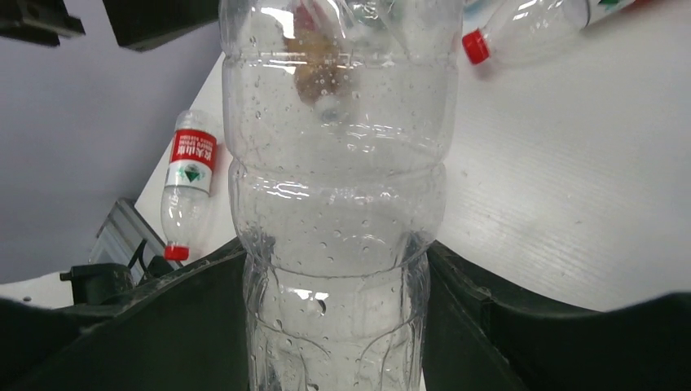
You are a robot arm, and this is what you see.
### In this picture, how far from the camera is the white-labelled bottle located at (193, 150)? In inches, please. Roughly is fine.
Roughly 20 inches.

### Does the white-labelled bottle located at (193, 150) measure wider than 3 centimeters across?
Yes.

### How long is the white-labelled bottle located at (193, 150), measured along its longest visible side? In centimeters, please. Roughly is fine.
Roughly 24 centimeters.

